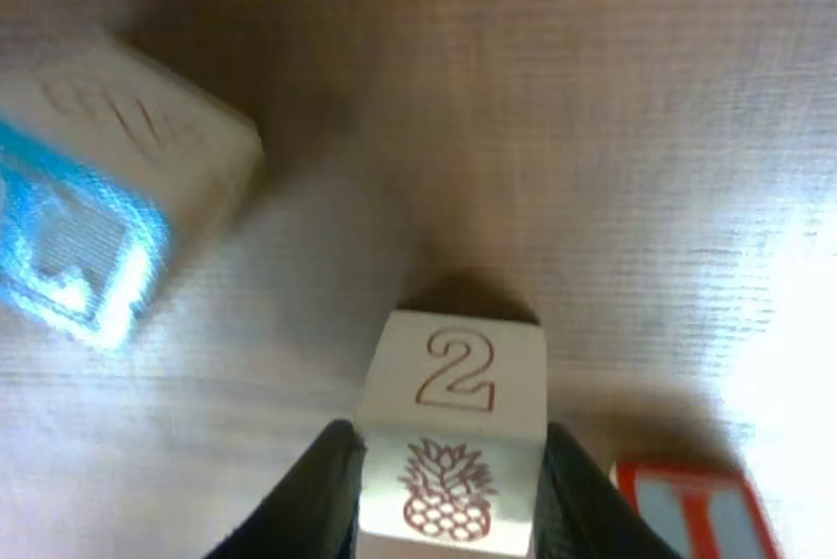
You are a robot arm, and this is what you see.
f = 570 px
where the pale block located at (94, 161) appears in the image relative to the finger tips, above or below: above
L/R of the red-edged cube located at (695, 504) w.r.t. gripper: right
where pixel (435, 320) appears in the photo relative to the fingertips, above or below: above
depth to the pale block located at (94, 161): 2.8 inches
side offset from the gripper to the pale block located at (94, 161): 1.7 inches left
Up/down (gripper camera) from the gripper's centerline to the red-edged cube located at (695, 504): down
